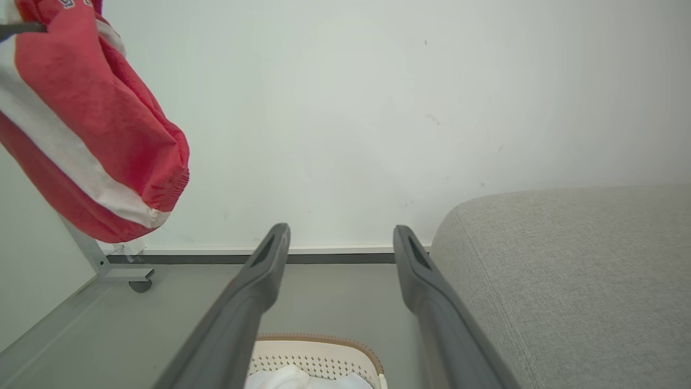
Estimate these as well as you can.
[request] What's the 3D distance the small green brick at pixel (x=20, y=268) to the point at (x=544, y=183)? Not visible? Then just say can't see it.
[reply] can't see it
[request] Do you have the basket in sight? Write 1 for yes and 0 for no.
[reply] 1
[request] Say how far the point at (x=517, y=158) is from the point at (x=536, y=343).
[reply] 0.547 m.
